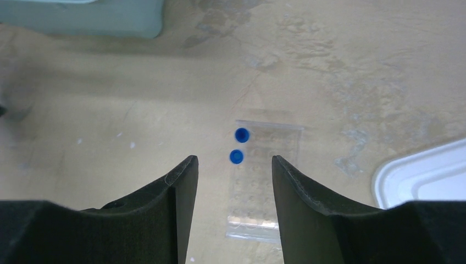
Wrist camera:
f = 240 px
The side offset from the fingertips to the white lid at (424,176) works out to 22cm to the right.
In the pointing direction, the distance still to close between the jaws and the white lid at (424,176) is 5cm.
